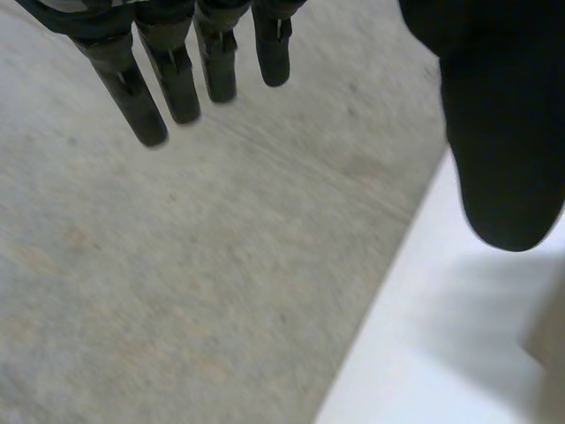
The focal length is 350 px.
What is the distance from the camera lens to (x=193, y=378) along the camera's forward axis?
46.1 cm

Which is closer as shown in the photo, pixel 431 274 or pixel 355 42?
pixel 431 274

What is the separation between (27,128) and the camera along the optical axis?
0.495 metres

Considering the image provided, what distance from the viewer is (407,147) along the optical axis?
1.655 feet

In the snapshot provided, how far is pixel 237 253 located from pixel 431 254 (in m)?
0.249

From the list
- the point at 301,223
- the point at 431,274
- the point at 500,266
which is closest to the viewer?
the point at 500,266

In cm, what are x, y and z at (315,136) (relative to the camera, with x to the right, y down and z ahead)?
(4.7, -11.4, 50.3)

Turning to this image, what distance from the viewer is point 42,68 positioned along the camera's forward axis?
506 mm

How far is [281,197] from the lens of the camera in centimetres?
49.2

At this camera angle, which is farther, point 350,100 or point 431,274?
point 350,100

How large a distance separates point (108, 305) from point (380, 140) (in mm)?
447

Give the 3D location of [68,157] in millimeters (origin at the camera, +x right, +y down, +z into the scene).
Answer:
(-307, -82, 492)

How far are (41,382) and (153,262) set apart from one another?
0.212m

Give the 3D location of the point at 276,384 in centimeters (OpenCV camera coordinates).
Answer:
(-0.9, 22.7, 46.2)

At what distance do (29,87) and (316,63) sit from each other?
16.65 inches

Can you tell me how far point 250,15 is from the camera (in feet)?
1.717

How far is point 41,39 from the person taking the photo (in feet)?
1.676

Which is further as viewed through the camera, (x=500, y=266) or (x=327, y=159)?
(x=327, y=159)

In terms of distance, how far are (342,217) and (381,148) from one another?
118 millimetres

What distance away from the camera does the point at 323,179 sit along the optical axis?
0.496 meters

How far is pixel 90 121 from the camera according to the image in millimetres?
499

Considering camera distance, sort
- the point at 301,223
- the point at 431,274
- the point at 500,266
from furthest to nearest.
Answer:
the point at 301,223 > the point at 431,274 > the point at 500,266

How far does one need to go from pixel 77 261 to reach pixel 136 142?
7.30 inches
